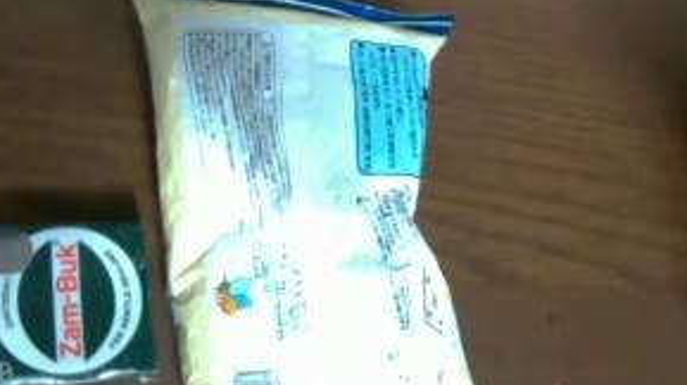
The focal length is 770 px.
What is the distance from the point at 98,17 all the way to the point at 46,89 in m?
0.041

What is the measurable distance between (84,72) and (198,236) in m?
0.092

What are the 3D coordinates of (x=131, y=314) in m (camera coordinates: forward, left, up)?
(0.298, 0.083, -0.048)

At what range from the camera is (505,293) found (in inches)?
15.29

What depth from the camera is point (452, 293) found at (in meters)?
0.377

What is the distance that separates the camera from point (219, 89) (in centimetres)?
30.0

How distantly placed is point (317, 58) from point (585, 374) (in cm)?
21.9

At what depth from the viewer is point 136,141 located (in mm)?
338

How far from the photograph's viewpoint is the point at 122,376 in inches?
11.53

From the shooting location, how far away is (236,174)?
0.303 metres

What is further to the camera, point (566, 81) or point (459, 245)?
point (566, 81)

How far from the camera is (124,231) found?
0.306 metres

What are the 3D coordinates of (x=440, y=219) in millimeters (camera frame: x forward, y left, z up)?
(384, -48, -14)

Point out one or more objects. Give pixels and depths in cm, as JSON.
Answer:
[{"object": "small green Zam-Buk tin", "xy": [65, 307], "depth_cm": 28.9}]

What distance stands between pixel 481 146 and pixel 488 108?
22mm

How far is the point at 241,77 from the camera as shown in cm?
29.9

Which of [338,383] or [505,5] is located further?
[505,5]
